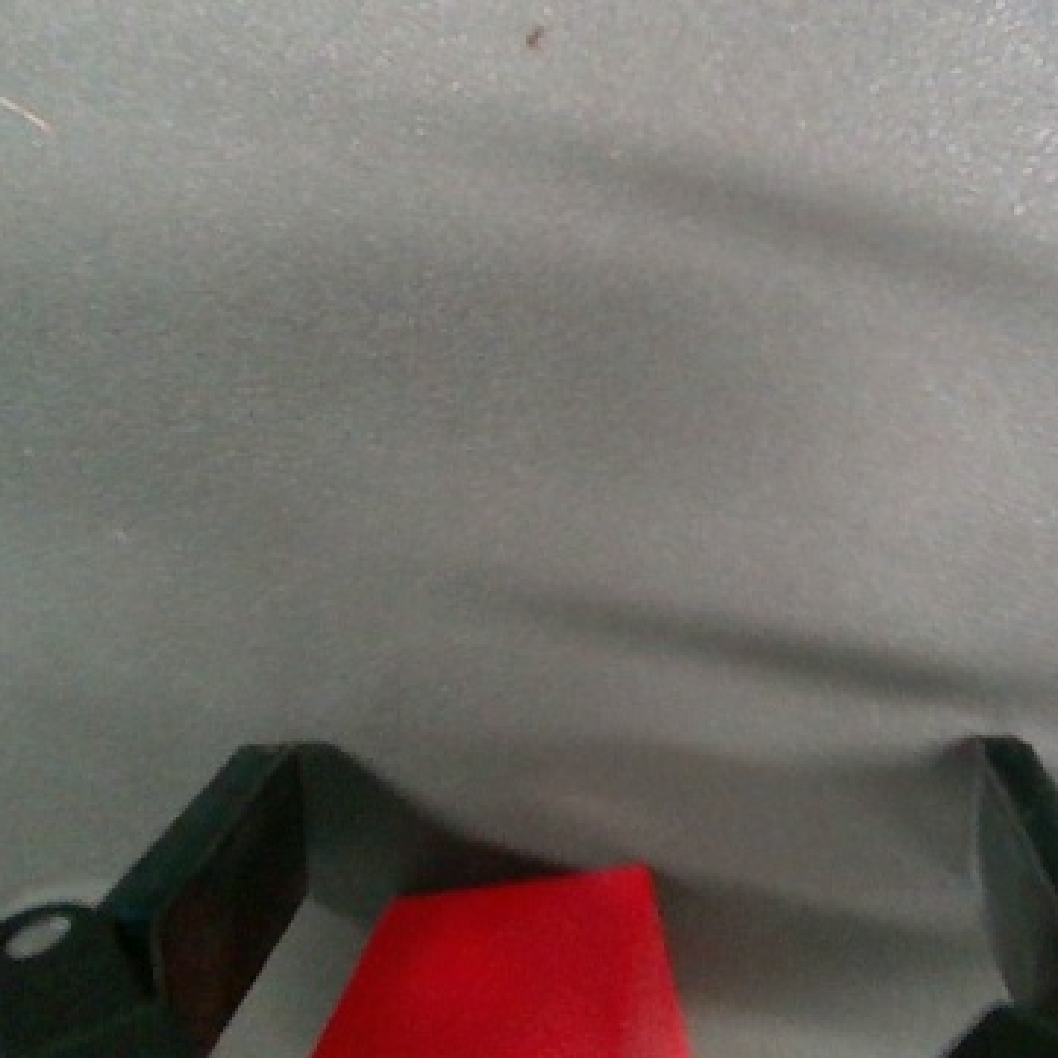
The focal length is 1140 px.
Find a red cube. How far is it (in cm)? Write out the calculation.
Location: (509, 988)
Edges: (354, 975), (671, 975)
Apparent size = 671 - 354 = 317 px
True size ≈ 3.8 cm
Distance = focal length × true size / apparent size = 1140 × 3.8 / 317 = 13.7 cm
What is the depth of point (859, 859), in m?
0.147
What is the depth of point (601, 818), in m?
0.147
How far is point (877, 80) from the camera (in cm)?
13.3
